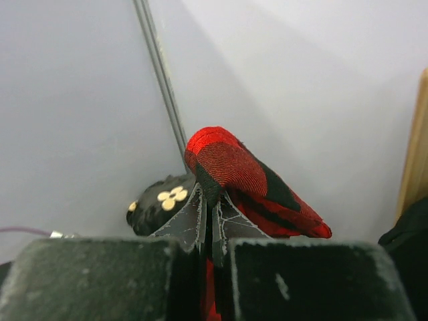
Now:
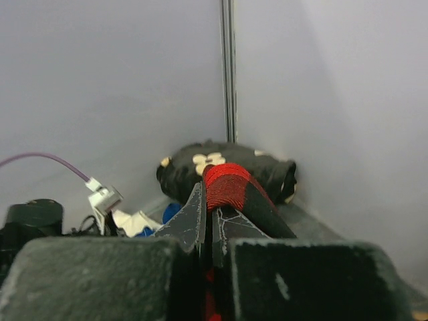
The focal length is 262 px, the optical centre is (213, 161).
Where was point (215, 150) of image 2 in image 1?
[176, 184]
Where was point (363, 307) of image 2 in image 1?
on the gripper
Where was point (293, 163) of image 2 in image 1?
hidden
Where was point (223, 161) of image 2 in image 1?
[185, 193]
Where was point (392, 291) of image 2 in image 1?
on the gripper
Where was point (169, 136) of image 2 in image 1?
[131, 182]
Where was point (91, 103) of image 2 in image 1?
[49, 169]
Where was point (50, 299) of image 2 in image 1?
on the gripper
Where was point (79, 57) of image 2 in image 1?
[31, 131]
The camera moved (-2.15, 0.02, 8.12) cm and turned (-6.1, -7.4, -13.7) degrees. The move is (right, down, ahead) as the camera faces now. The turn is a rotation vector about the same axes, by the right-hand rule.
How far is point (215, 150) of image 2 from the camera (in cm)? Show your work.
Match in image 1: (176, 184)
Lens distortion: small
Without the rotation = (176, 184) rotated by (6.1, 7.4, 13.7) degrees = (209, 151)
Disparity in x = 209 - 215 = -6 px, too small to triangulate
Depth by eye ~ 85.0 cm
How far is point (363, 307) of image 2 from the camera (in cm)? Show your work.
Match in image 1: it moves with the camera, so can't triangulate
Depth by eye ~ 2.9 cm
